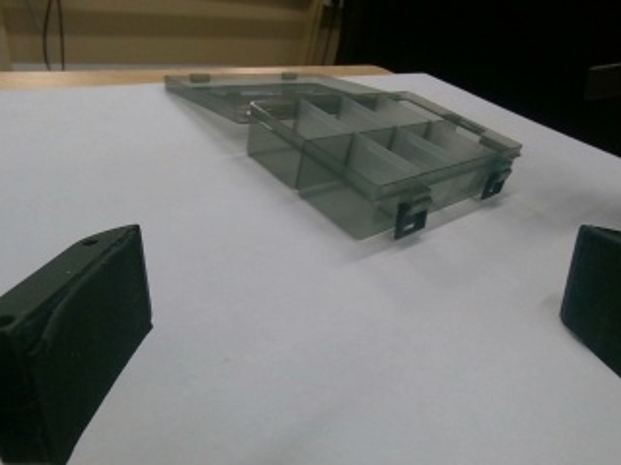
Operator: Now find how far the surface at 328,278 is from the smoky plastic box located at 379,161.
Robot: approx. 3.9 inches
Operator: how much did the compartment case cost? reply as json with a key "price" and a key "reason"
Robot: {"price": null, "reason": "can't tell the price from a photo"}
Operator: Which of these is closer to the viewer: the surface at 328,278 or the surface at 406,61?
Robot: the surface at 328,278
Operator: Tell me if the surface at 202,322 is farther away than the smoky plastic box located at 379,161. True or false?
Robot: false
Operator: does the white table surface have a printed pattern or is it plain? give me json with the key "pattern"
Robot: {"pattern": "plain"}
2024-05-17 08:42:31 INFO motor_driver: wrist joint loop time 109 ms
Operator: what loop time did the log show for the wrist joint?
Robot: 109 ms
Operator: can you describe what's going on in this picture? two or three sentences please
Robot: a see-through grey plastic organizer with dividers sits open on a white tabletop, with its lid folded back behind it. two dark gripper fingers poke in from the left and right edges. the background has a tan area on the left and a very dark area on the right.
